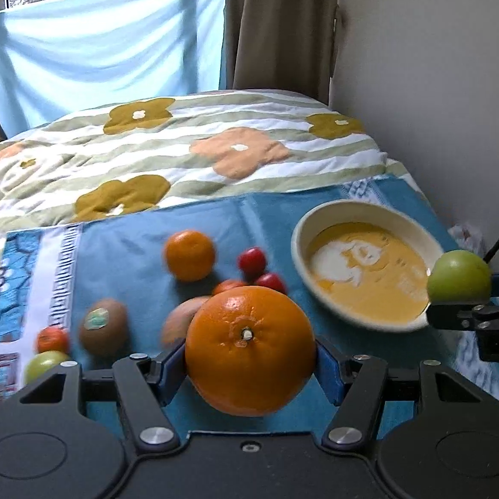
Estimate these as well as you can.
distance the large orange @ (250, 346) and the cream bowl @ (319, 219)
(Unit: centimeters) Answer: 30.4 cm
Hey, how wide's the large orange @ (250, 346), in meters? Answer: 0.054 m
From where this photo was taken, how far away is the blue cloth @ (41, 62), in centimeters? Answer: 101.3 cm
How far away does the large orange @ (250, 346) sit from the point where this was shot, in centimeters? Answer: 12.0 cm
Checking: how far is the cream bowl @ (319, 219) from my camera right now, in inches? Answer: 15.6 in
